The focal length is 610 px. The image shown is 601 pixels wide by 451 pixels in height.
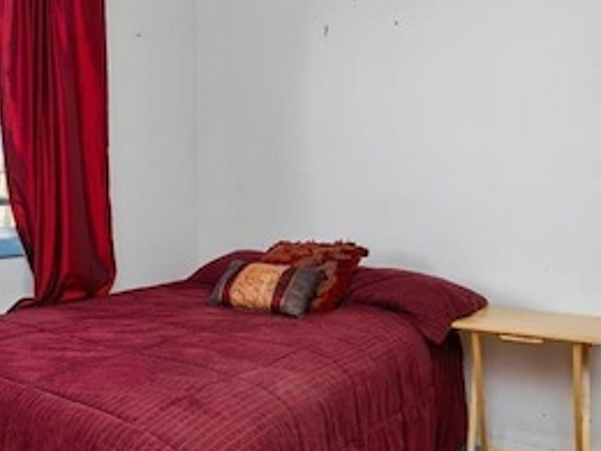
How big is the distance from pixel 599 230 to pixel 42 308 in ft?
7.21

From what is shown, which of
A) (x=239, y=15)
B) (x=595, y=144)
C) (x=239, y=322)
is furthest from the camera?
(x=239, y=15)

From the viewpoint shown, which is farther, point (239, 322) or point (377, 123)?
point (377, 123)

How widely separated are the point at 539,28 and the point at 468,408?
1571 millimetres

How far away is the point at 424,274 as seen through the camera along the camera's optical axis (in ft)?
9.63

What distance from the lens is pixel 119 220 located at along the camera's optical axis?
3009 millimetres

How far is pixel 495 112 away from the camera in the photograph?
9.52 ft

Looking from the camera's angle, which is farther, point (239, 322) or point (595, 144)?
point (595, 144)

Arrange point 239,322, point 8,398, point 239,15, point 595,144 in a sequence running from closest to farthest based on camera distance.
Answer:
1. point 8,398
2. point 239,322
3. point 595,144
4. point 239,15

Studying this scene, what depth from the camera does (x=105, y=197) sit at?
277cm

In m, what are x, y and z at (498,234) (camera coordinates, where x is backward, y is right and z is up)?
(-2.91, 0.77, -0.03)

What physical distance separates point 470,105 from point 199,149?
145 cm

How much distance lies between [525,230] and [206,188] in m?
1.62

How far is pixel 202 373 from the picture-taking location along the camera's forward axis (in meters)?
1.62

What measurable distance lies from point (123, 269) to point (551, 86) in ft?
6.68

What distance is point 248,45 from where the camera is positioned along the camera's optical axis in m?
3.41

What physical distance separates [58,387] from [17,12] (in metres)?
1.63

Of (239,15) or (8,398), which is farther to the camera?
(239,15)

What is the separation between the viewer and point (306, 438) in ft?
5.11

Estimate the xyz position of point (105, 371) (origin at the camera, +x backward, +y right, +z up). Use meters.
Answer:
(-1.58, -0.53, -0.39)

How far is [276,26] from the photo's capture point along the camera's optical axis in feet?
10.9

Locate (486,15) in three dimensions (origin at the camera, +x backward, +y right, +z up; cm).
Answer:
(-290, 73, 90)

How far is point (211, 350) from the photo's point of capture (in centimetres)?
185
